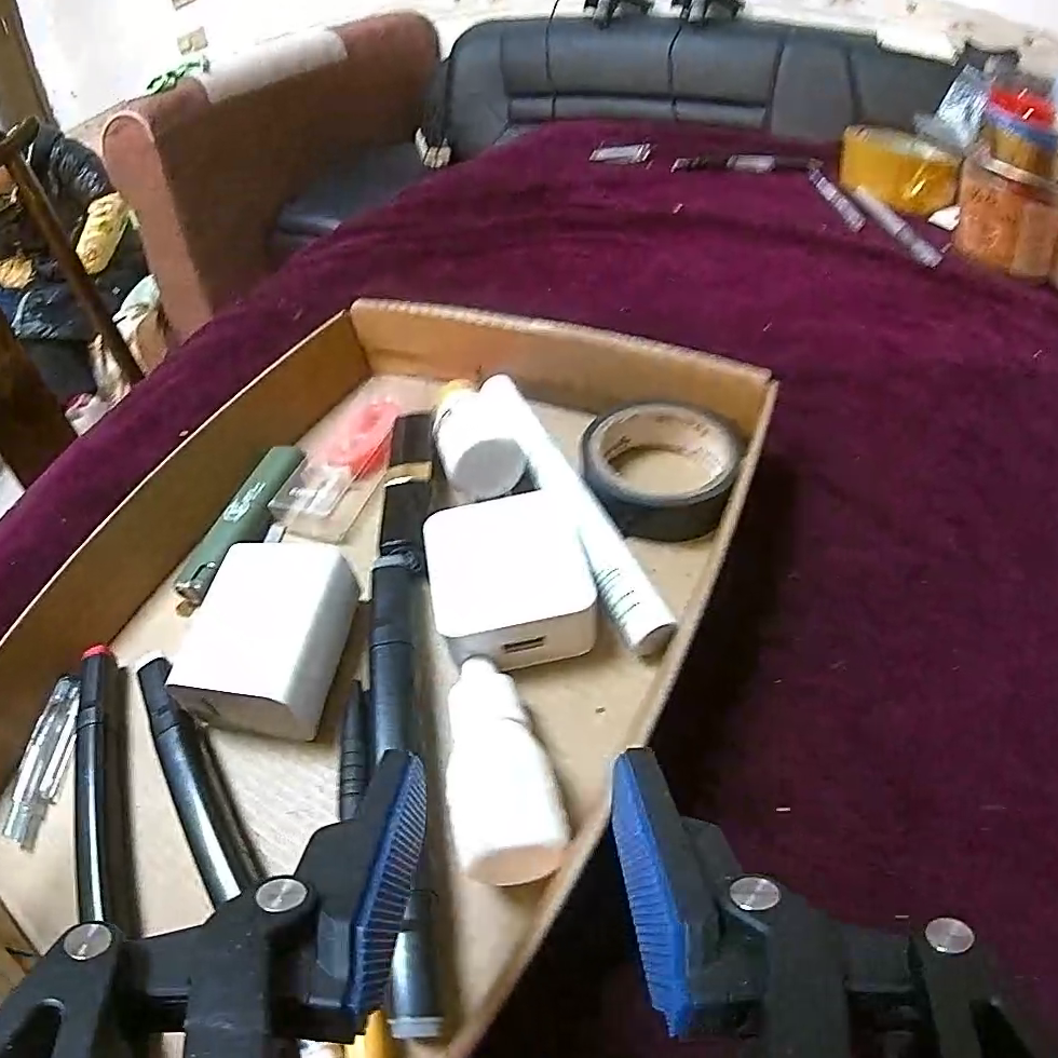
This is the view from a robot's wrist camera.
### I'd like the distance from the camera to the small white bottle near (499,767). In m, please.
0.154 metres

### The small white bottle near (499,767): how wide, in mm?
27 millimetres

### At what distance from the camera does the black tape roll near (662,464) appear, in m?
0.237 metres

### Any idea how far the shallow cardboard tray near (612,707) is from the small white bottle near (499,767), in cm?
4.6 centimetres

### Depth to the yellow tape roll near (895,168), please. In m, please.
0.384 metres

